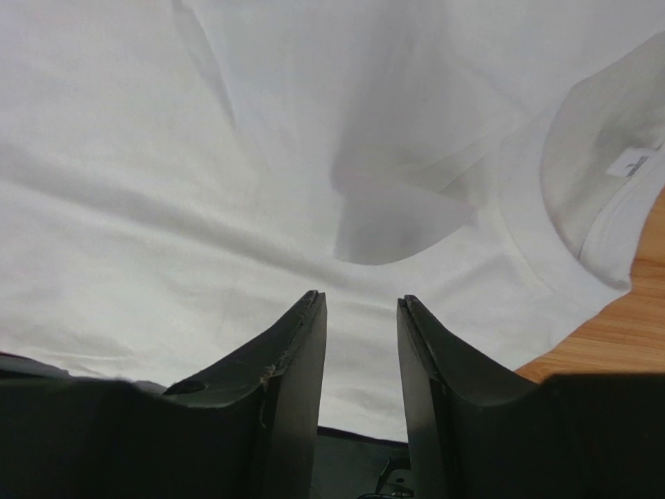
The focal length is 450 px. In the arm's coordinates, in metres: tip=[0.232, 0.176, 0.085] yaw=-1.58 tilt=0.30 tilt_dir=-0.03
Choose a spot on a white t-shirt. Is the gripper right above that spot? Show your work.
White t-shirt: pixel (204, 156)
Spot straight below the gripper: (359, 196)
Offset right in the picture ~ -0.070 m
Offset up in the picture ~ 0.020 m
Picture right, in the arm's axes = (cos(yaw), sin(yaw)) = (cos(-1.58), sin(-1.58)) = (-0.009, -1.000)
Picture up, in the arm's axes = (-sin(yaw), cos(yaw)) = (1.000, -0.009)
Move = offset right * picture right + offset up * picture up = -0.070 * (-0.009, -1.000) + 0.020 * (1.000, -0.009) = (0.021, 0.070) m
Target = tip + move = (0.232, 0.176) + (0.021, 0.070) = (0.253, 0.246) m
Distance to move = sqrt(0.021**2 + 0.070**2) = 0.073 m
Lined up (within 0.02 m)? 0.073 >= 0.02, so no
